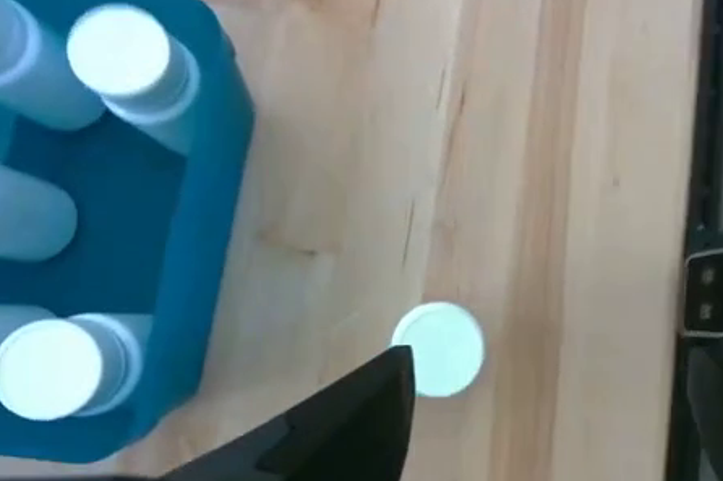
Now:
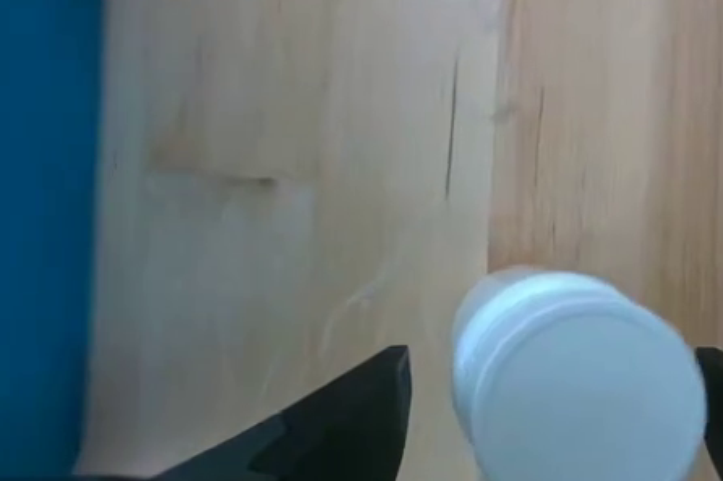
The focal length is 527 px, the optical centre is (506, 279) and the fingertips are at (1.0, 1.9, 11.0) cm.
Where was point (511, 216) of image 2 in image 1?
[436, 279]
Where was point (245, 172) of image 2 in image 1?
[303, 246]
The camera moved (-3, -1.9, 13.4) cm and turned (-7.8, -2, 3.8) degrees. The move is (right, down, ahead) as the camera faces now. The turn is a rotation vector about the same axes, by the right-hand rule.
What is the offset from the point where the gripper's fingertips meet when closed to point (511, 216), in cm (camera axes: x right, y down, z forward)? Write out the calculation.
In image 1: (436, 279)
Lens distortion: small
Without the rotation = (436, 279) rotated by (7.8, 2, -3.8) degrees = (452, 211)
Shift in x = 452 − 511 = -59 px
Pixels from centre = 452 − 506 = -54 px
Depth = (focal length × move right − pixels from centre × move ahead) ÷ shift = (527 × (-3) − (-54) × 13.4) ÷ (-59) = (-1581 − (-723.6)) ÷ (-59) = -857.4 ÷ (-59) = 14.5 cm
Right of the camera = (x − centre x) × depth ÷ focal length = (511 − 506) × 14.5 ÷ 527 = 0.1 cm
Down from the camera = (y − centre y) × depth ÷ focal length = (216 − 279) × 14.5 ÷ 527 = -1.7 cm
Offset = (right, down, depth) − fingertips = (0.1, -1.7, 14.5) − (1.0, 1.9, 11.0) = (-0.9, -3.6, 3.5) cm
Is that point where the fingertips would close? no
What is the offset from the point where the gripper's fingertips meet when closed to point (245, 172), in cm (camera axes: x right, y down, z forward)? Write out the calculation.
In image 1: (303, 246)
Lens distortion: small
Without the rotation = (303, 246) rotated by (7.8, 2, -3.8) degrees = (317, 187)
Shift in x = 317 − 245 = 72 px
Pixels from centre = 317 − 506 = -189 px
Depth = (focal length × move right − pixels from centre × move ahead) ÷ shift = (527 × (-3) − (-189) × 13.4) ÷ 72 = (-1581 − (-2532.6)) ÷ 72 = 951.6 ÷ 72 = 13.2 cm
Right of the camera = (x − centre x) × depth ÷ focal length = (245 − 506) × 13.2 ÷ 527 = -6.5 cm
Down from the camera = (y − centre y) × depth ÷ focal length = (172 − 279) × 13.2 ÷ 527 = -2.7 cm
Offset = (right, down, depth) − fingertips = (-6.5, -2.7, 13.2) − (1.0, 1.9, 11.0) = (-7.5, -4.6, 2.2) cm
Is that point where the fingertips would close? no
